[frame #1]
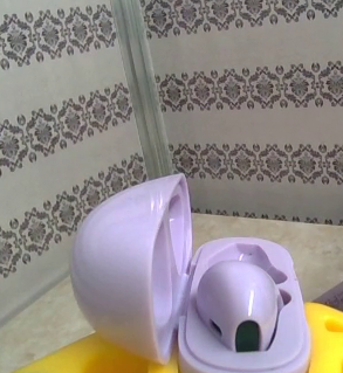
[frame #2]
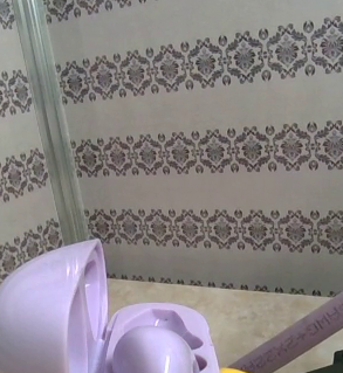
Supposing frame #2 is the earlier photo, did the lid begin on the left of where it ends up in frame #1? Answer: yes
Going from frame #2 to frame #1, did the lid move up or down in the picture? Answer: up
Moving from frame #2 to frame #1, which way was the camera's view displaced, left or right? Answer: left
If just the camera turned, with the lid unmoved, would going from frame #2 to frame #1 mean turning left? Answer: yes
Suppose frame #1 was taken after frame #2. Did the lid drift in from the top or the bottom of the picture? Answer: the bottom
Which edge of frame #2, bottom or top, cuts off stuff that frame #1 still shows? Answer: bottom
